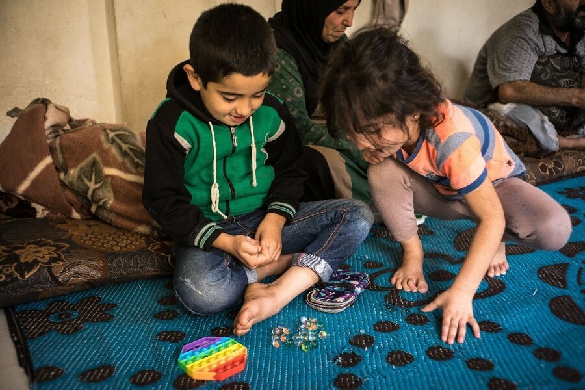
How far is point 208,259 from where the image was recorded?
1.17 metres

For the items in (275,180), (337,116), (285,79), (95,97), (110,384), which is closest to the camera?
(110,384)

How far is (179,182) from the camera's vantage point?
46.8 inches

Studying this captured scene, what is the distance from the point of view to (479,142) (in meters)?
1.13

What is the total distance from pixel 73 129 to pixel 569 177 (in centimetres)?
194

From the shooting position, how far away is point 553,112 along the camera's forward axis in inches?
86.3

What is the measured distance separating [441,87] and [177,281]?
2.45 ft

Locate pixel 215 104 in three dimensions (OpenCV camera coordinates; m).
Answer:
(-0.18, -0.21, 1.14)

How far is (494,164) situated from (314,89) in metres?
0.79

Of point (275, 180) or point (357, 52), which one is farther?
point (275, 180)

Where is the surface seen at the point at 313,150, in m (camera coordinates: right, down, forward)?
(0.07, -0.14, 1.62)

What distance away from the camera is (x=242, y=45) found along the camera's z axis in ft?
3.59

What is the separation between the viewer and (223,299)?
1.14 meters

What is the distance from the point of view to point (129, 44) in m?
2.04

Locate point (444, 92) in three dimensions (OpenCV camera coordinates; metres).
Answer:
(0.36, -0.24, 1.17)

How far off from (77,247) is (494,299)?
1068 mm

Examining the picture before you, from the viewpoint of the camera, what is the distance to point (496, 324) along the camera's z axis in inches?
42.4

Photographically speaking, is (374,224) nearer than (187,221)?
No

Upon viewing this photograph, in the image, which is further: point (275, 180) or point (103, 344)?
point (275, 180)

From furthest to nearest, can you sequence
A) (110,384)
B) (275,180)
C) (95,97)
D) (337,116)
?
(95,97) → (275,180) → (337,116) → (110,384)

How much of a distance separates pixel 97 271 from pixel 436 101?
92cm

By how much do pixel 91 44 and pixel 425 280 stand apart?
5.28 feet

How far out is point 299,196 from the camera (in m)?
1.37
